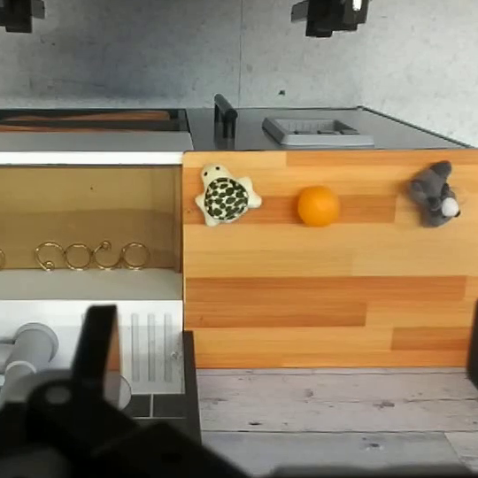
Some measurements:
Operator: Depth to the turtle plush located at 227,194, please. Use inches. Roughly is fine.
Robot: around 26 inches
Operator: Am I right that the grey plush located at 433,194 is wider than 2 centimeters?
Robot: yes
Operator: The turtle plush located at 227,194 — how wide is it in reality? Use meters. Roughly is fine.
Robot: around 0.06 meters
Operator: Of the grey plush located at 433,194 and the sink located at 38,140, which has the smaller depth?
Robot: the grey plush
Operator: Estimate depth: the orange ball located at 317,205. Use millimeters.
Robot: around 661 millimeters
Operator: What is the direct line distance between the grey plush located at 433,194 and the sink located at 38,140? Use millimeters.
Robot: around 440 millimeters
